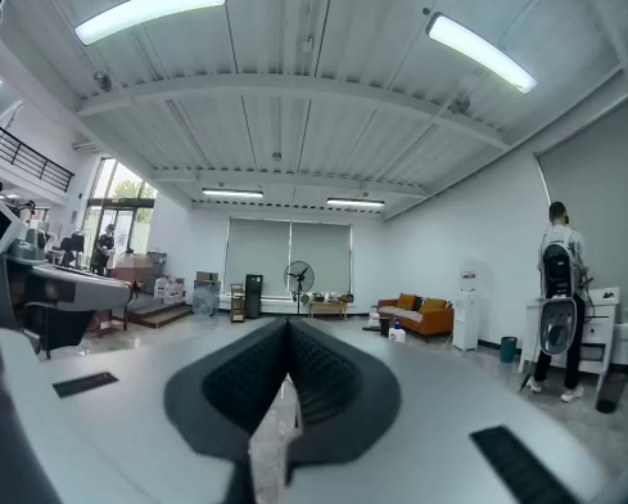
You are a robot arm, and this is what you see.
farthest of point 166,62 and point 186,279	point 186,279
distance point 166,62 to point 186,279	469 centimetres
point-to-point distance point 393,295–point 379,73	486 centimetres
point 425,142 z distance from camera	221 centimetres
